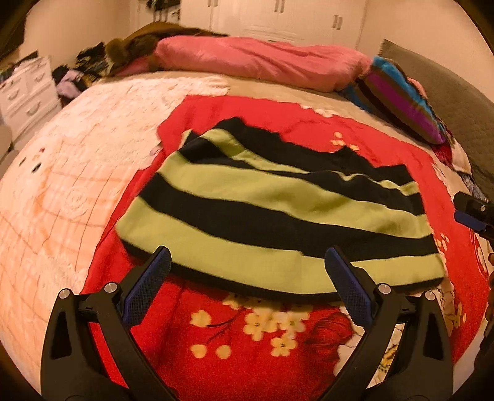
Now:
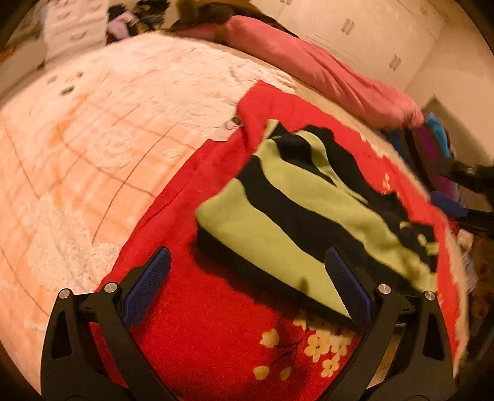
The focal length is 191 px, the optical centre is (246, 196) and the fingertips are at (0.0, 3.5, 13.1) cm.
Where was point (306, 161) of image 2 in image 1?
[217, 155]
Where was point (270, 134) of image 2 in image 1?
[182, 145]
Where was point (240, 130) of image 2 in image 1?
[161, 152]
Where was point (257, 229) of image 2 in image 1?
[163, 229]
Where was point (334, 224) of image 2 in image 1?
[242, 203]
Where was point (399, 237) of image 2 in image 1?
[339, 191]
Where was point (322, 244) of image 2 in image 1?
[236, 226]
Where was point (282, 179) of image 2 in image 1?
[190, 181]
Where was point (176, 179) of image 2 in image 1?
[116, 210]
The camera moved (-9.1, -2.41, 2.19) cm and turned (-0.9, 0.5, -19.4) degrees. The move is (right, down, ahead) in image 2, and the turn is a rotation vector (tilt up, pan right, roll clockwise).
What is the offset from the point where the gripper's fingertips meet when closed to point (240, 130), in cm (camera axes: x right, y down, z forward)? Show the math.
Match in image 1: (161, 152)
Lens distortion: too large to triangulate
Estimated depth ≈ 23.4 cm
Right of the camera ≈ -0.8 cm
Down from the camera ≈ -8.4 cm
From the fingertips = (right, down, depth) − fingertips = (-0.8, -8.4, 23.4) − (0.0, 3.5, 13.1) = (-0.8, -11.9, 10.3) cm
Would the fingertips close on that exact spot? no
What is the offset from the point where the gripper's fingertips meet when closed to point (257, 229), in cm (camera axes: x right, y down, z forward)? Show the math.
Match in image 1: (163, 229)
Lens distortion: too large to triangulate
Estimated depth ≈ 13.4 cm
Right of the camera = (x − centre x) × depth / focal length = (257 − 246) × 13.4 / 191 = 0.8 cm
Down from the camera = (y − centre y) × depth / focal length = (229 − 196) × 13.4 / 191 = 2.3 cm
From the fingertips = (right, down, depth) − fingertips = (0.8, 2.3, 13.4) − (0.0, 3.5, 13.1) = (0.8, -1.2, 0.3) cm
Would the fingertips close on that exact spot? maybe
